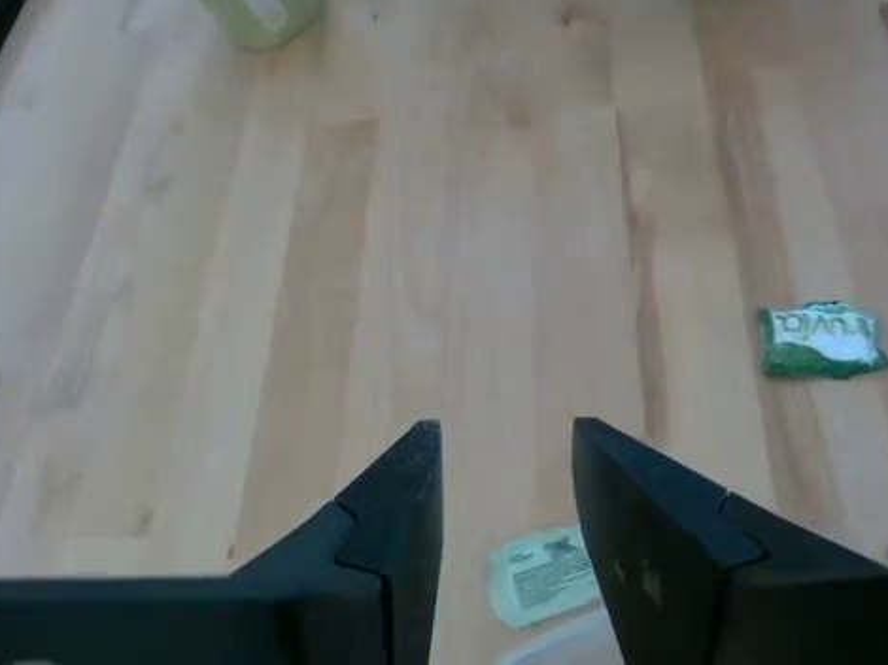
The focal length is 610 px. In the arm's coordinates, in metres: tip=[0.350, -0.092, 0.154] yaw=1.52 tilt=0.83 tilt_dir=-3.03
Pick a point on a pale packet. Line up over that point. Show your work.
Pale packet: pixel (539, 571)
Going straight down, the gripper lands at: (539, 552)
Error right in the image ≈ -0.001 m
Error up in the image ≈ -0.008 m
Image right, in the arm's axes = (cos(yaw), sin(yaw)) = (cos(1.52), sin(1.52)) = (0.051, 0.999)
Image up, in the arm's axes = (-sin(yaw), cos(yaw)) = (-0.999, 0.051)
Move = error right × image right + error up × image up = -0.001 × (0.051, 0.999) + (-0.008) × (-0.999, 0.051) = (0.008, -0.001) m
Goal = tip + move = (0.350, -0.092) + (0.008, -0.001) = (0.358, -0.093) m
Distance to move = √(0.008² + (-0.001)²) = 0.008 m
Lined up before moving (within 0.02 m)? 0.008 < 0.02, so yes
